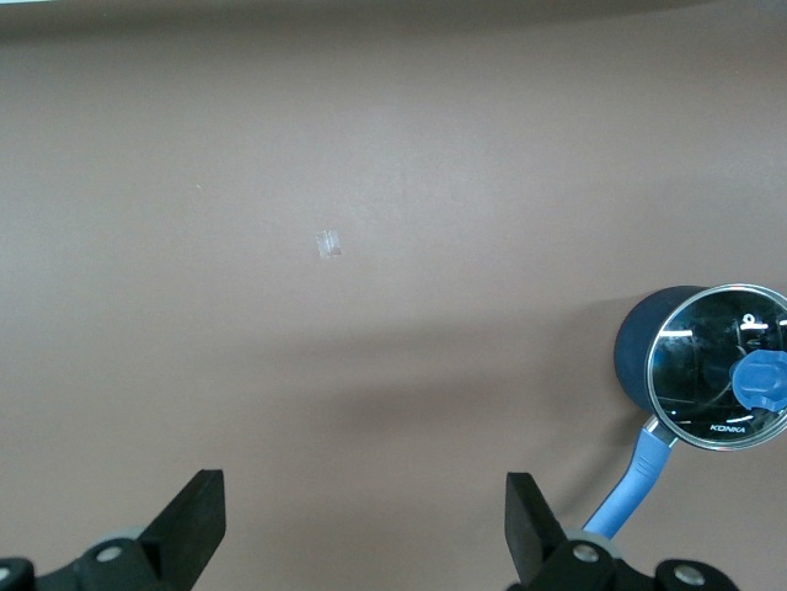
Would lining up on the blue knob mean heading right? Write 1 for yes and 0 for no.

1

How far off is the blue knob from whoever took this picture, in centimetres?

~43.0 centimeters

